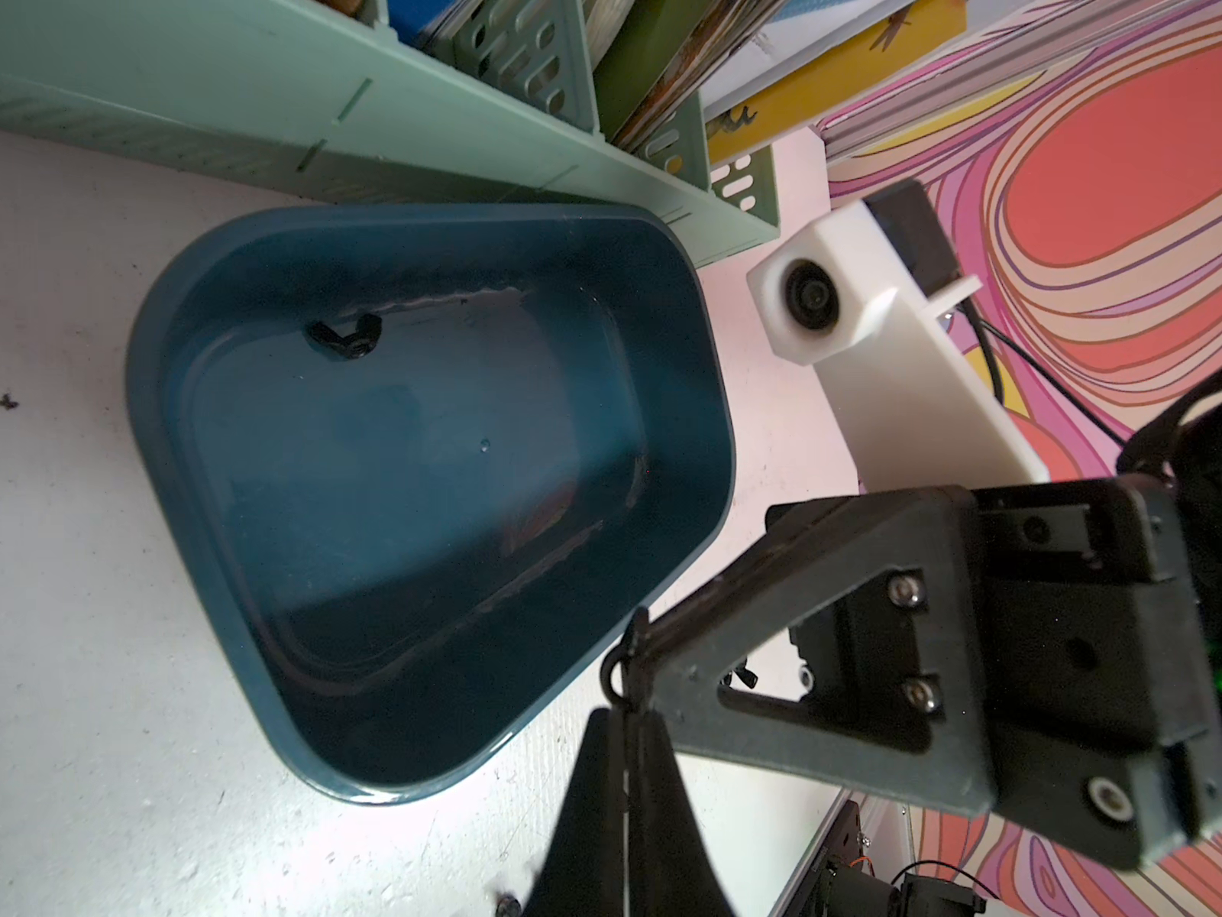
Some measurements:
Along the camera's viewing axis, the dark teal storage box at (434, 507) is 8.7 inches out.
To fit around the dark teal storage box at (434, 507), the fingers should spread 6.4 inches.
